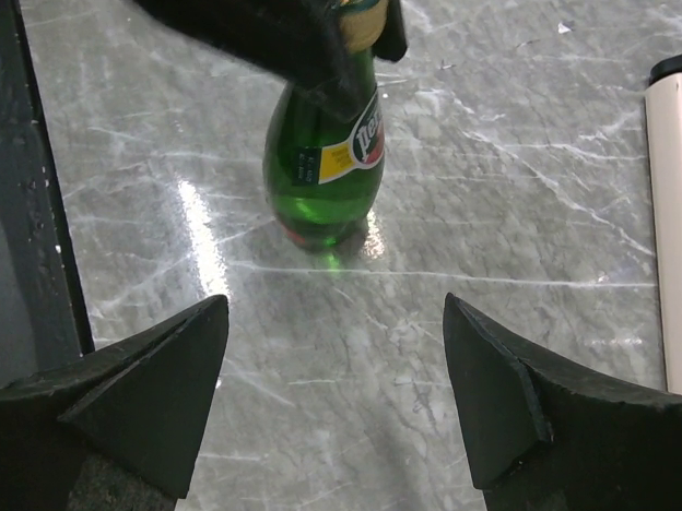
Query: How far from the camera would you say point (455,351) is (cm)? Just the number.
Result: 13.0
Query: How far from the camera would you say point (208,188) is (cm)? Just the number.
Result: 31.8
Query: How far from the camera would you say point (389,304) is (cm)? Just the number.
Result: 30.0
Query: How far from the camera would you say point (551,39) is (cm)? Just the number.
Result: 34.1
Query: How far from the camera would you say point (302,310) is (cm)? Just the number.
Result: 29.9
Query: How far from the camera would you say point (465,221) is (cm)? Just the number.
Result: 31.1
